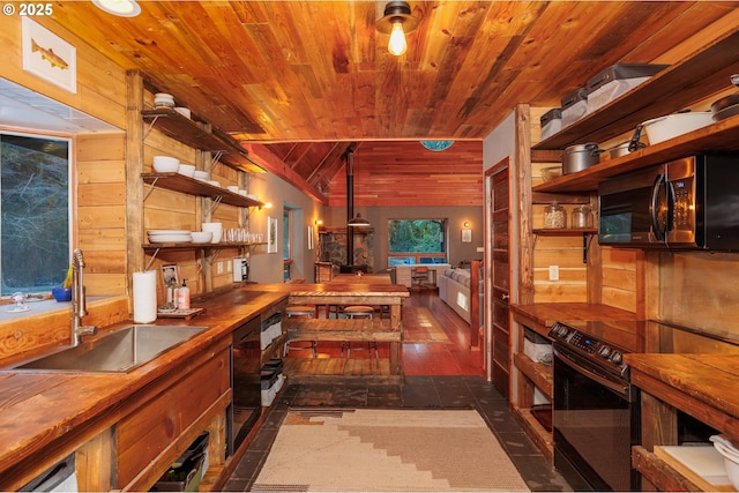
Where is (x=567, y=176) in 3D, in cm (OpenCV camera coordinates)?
(125, -45, 233)

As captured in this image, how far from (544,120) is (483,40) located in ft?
3.41

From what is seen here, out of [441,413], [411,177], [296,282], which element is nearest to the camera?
[441,413]

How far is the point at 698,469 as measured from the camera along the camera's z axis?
116cm

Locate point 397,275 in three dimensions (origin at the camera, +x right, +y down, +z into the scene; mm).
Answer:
(835, 853, 10867)

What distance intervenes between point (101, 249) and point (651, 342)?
3.00 metres

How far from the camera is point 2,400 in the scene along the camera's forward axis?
1.12m

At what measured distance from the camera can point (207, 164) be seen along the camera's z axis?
3145mm

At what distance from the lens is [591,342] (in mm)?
1817

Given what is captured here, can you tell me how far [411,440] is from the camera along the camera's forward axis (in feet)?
8.55

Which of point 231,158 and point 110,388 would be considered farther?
point 231,158

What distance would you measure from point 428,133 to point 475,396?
8.26 feet

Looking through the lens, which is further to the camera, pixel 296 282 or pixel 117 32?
pixel 296 282

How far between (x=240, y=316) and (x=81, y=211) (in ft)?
3.66

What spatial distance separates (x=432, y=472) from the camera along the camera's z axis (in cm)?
224

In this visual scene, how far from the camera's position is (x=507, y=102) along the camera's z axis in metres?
2.84

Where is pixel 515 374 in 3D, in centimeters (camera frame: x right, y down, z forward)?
(119, 104, 300)

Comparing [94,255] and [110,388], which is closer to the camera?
[110,388]

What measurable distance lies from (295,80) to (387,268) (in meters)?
8.91

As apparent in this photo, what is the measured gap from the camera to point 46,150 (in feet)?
6.91

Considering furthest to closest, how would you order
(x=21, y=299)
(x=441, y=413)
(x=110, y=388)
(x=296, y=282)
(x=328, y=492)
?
(x=296, y=282)
(x=441, y=413)
(x=328, y=492)
(x=21, y=299)
(x=110, y=388)

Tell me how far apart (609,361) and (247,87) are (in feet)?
8.76

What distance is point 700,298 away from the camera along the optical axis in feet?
6.42
